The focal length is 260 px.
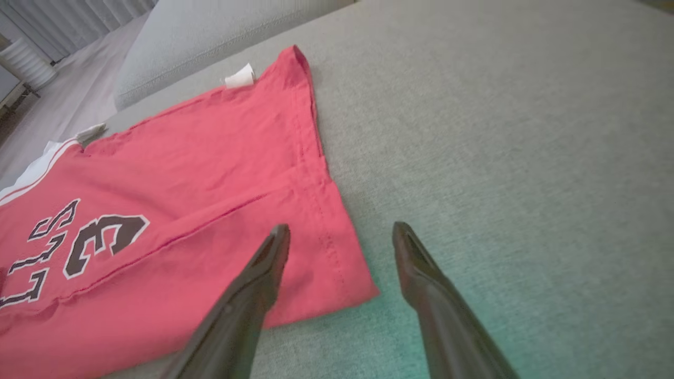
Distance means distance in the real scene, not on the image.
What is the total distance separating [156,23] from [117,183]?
0.666 m

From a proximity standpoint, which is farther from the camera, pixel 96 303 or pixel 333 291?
pixel 96 303

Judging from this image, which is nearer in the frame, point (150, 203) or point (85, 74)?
point (150, 203)

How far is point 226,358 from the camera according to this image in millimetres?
58

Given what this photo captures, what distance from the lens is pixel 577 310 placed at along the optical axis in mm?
106

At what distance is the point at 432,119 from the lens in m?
0.174

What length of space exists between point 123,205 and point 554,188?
288 mm

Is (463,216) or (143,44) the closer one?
(463,216)

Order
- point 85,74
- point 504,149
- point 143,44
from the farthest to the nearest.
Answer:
1. point 85,74
2. point 143,44
3. point 504,149

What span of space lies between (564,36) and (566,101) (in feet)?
0.264

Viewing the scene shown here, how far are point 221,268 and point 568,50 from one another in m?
0.279

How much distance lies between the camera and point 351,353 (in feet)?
0.404

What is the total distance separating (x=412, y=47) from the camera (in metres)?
0.224

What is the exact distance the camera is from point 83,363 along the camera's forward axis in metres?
0.132

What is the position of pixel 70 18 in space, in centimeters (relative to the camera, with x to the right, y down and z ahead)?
(-286.5, -207.1, 257.1)

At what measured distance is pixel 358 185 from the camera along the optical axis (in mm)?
161

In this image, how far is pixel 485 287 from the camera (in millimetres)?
120

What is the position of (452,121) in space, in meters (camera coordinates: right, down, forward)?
(0.076, -0.059, 0.170)

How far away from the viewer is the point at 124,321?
0.456ft

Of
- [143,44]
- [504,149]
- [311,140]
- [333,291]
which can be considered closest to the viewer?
[333,291]

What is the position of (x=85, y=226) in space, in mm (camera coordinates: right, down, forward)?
(-201, 12, 200)

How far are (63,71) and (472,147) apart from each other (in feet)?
12.679

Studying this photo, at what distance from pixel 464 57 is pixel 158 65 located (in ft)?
1.900
